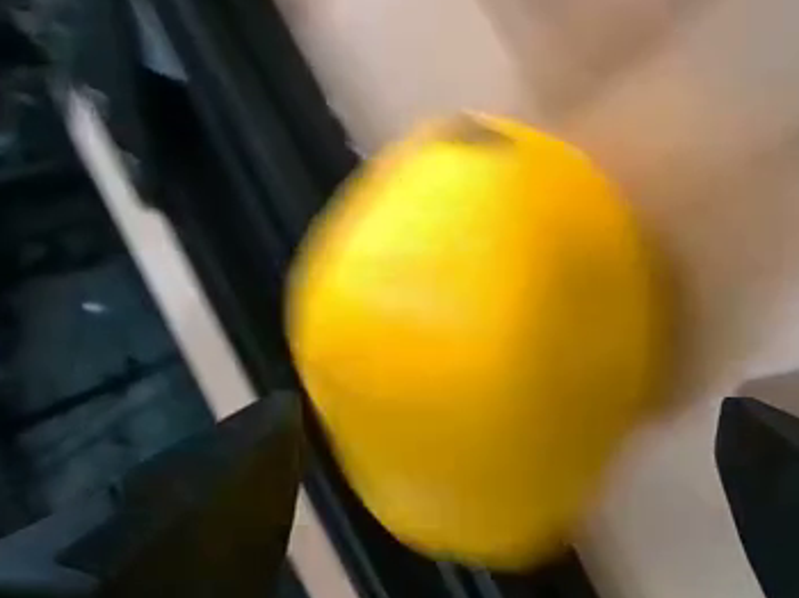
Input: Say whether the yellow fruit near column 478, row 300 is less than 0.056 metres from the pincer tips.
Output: Yep.
